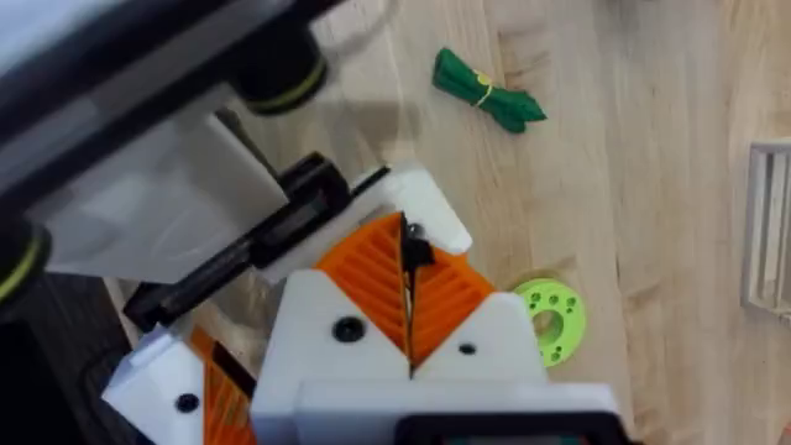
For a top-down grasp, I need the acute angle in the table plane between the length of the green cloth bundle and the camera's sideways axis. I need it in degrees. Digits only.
28
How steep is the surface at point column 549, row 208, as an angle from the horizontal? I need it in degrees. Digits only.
0
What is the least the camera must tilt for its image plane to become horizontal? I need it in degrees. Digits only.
17
